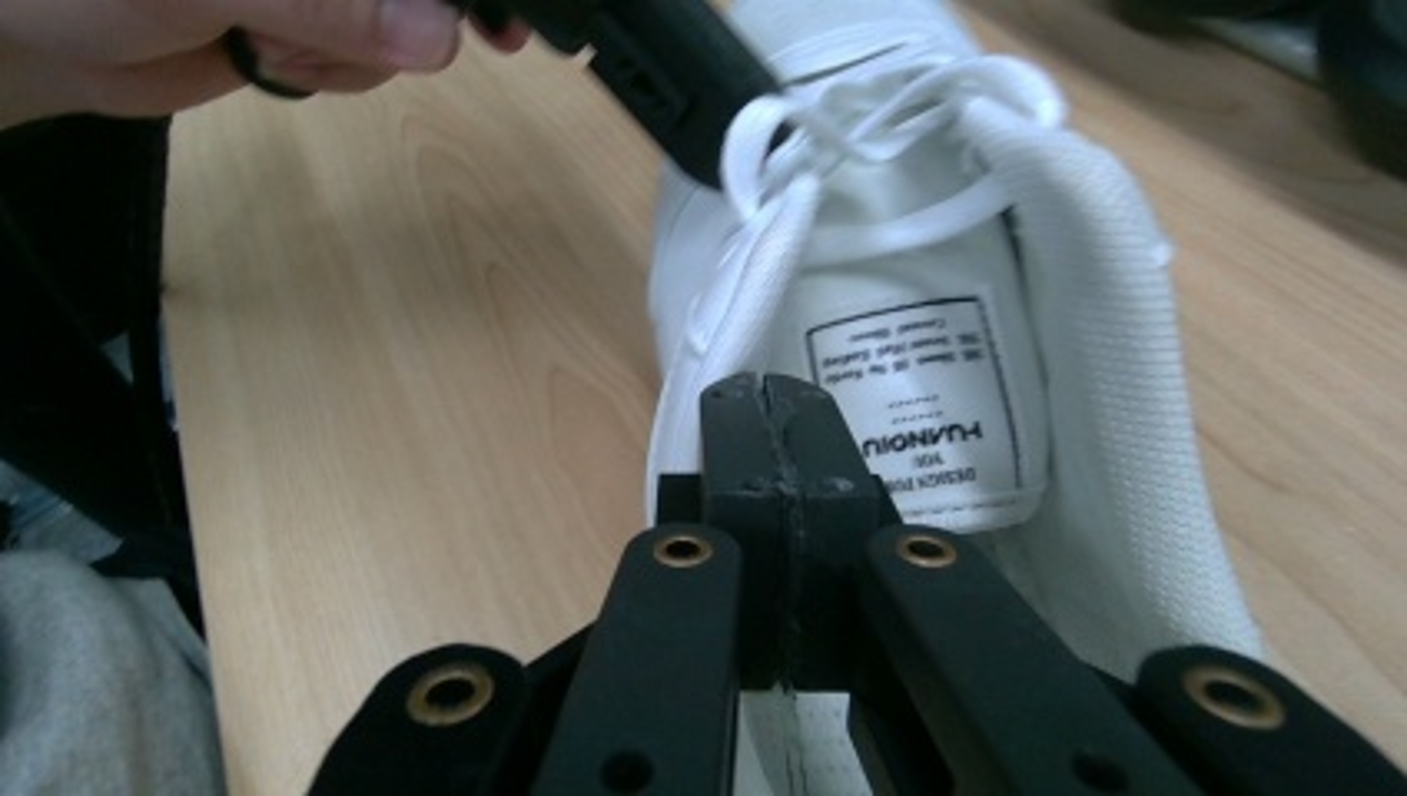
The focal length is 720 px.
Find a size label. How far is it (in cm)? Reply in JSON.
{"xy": [907, 359], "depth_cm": 12.5}
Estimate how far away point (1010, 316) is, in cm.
12.0
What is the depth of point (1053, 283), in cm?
10.3
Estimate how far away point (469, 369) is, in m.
0.240
